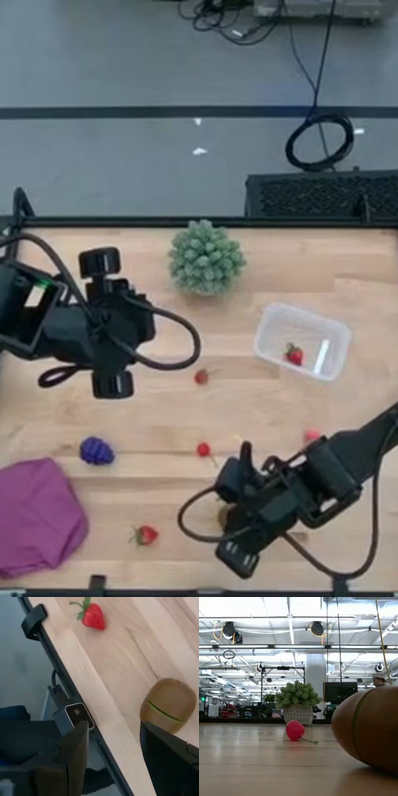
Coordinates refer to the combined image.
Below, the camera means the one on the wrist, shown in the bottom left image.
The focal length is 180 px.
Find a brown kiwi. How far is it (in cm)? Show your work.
Location: (167, 704)
Endpoints: (147, 694), (191, 714)
Size in pixels = sqrt((191 - 147)^2 + (714 - 694)^2) = 48 px
Actual size: about 4.9 cm
Depth = focal length * actual size / size in pixels = 180 * 4.9 / 48 = 18.4 cm
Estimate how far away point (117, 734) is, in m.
0.261
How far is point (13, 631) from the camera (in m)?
1.481
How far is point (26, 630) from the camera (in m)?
0.320
